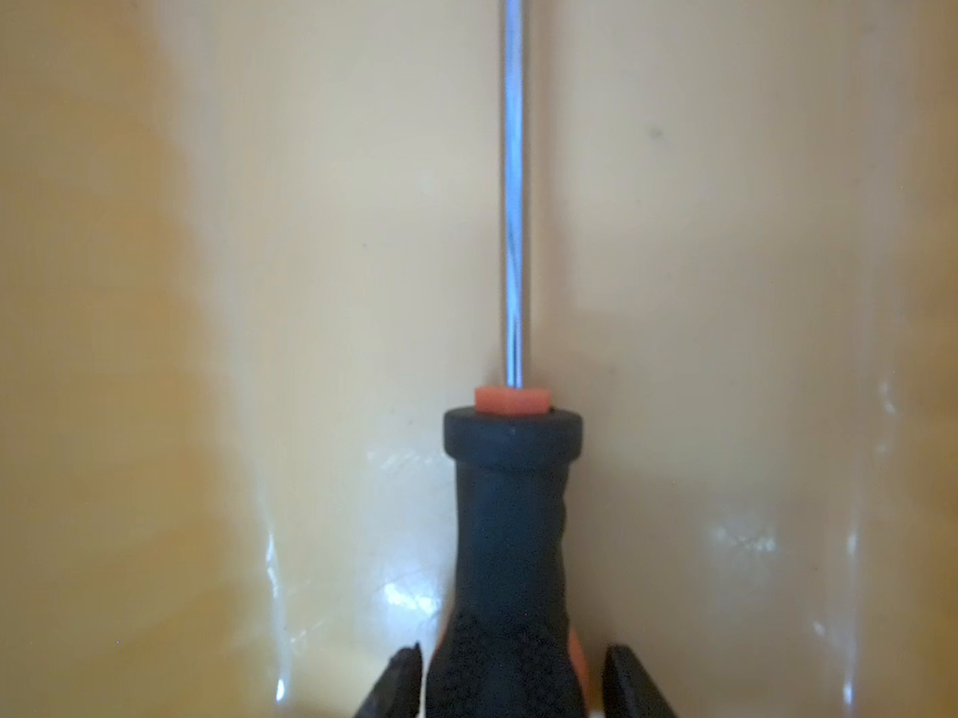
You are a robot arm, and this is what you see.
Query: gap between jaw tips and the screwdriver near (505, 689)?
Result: 0.016 m
